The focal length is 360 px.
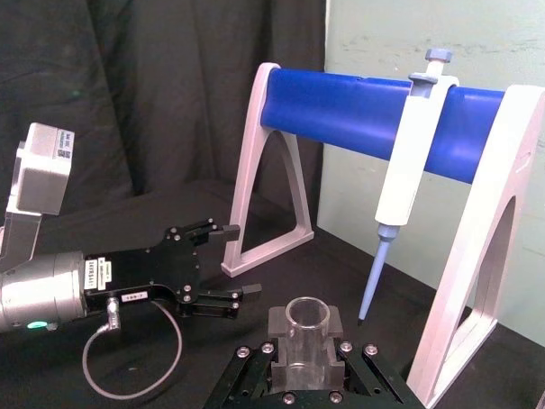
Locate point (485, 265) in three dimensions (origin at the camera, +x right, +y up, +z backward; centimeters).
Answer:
(21.5, -6.1, -35.3)

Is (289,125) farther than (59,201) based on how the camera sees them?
Yes

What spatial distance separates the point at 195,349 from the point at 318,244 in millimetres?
266

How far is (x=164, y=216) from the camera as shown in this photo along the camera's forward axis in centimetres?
67.6

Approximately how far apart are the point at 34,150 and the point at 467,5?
0.69 m

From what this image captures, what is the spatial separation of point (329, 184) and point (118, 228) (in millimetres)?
586

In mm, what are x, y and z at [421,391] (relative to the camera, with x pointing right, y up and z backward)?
(130, -164, -308)

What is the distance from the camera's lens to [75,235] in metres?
0.62

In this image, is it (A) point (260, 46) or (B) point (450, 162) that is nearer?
(B) point (450, 162)

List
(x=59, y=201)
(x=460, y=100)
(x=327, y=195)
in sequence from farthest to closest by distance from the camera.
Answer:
(x=327, y=195)
(x=460, y=100)
(x=59, y=201)

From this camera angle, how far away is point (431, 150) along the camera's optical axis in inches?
11.26

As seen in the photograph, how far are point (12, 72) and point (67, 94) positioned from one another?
3.06 inches

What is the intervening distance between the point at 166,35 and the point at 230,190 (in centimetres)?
32.8

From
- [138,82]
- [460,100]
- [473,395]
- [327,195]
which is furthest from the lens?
[327,195]

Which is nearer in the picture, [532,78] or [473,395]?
[473,395]

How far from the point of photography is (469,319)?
1.314ft

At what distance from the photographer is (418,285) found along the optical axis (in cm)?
48.6

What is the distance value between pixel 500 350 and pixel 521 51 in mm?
467

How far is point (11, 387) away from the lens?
35.1 cm

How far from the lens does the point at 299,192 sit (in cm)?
54.2

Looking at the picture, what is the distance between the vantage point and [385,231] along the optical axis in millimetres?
296

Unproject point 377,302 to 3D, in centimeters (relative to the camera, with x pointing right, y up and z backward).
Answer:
(13.7, -12.7, -45.7)

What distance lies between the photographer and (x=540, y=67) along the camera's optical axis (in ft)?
1.79
